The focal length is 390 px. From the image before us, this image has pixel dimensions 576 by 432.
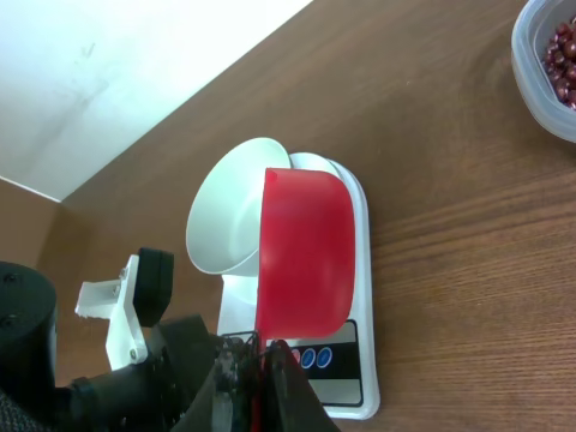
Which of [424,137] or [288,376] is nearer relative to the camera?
[288,376]

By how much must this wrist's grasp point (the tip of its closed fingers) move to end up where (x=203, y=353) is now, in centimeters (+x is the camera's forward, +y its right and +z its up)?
(11.1, -3.9, -3.9)

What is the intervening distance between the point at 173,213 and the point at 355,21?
1.146ft

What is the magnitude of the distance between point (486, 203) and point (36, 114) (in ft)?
2.702

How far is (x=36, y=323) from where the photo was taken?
0.130 m

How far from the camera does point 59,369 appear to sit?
1.974 ft

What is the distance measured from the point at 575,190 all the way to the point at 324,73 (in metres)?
0.294

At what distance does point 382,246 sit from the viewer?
0.310m

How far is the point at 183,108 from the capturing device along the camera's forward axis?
70.6 cm

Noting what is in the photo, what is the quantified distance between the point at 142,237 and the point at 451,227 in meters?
0.467

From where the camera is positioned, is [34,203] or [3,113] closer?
[3,113]

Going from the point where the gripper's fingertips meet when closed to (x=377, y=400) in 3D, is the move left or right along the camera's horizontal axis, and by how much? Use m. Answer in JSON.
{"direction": "right", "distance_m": 0.064}

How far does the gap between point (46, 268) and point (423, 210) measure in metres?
0.875

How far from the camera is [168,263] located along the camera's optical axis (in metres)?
0.264

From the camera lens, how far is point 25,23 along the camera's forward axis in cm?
58.2

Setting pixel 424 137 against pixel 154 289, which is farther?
pixel 424 137

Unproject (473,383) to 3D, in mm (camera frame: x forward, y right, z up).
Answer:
(233, 108, -98)

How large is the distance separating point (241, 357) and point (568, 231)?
0.756 ft

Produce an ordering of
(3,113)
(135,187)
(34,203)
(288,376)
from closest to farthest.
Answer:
(288,376) → (135,187) → (3,113) → (34,203)

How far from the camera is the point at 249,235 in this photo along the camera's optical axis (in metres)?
0.362

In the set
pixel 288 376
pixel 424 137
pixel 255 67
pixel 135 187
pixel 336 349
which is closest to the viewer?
pixel 288 376

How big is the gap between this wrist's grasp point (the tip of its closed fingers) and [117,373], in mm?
147

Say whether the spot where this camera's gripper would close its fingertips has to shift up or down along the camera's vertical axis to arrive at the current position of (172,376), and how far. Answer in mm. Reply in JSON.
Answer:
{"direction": "down", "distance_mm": 48}

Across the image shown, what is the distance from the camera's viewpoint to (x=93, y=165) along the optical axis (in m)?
0.882

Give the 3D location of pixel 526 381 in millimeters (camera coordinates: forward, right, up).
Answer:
(218, 129, -89)

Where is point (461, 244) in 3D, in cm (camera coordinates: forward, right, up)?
(27.1, 11.7, -1.9)

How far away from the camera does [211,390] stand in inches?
2.58
